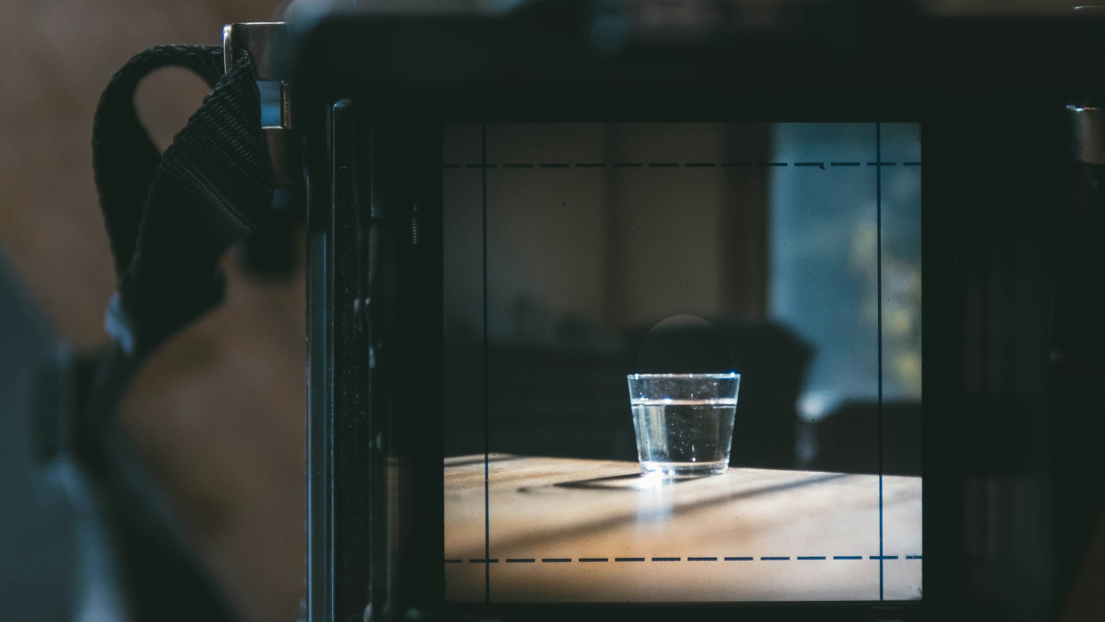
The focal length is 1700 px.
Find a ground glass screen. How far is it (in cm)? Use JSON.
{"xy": [684, 364], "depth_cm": 24.8}
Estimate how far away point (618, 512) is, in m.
0.248
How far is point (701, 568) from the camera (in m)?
0.249
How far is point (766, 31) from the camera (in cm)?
19.8
